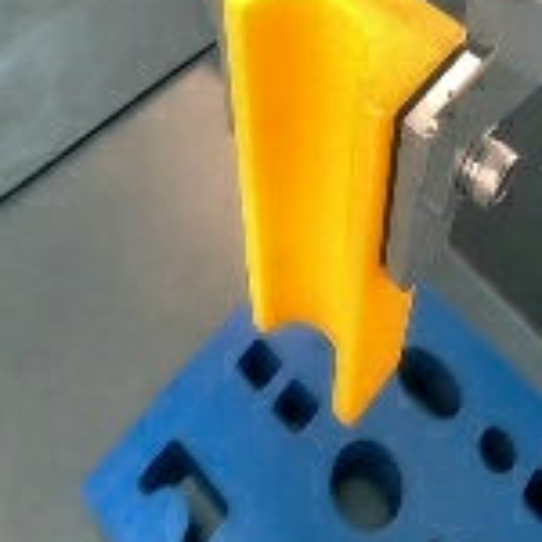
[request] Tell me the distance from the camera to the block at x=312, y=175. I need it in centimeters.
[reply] About 15.0 centimeters.
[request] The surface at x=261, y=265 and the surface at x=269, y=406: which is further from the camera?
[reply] The surface at x=269, y=406.
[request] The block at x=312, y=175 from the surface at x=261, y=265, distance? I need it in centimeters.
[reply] About 3.0 centimeters.
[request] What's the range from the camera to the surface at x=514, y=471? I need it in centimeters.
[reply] About 33.0 centimeters.
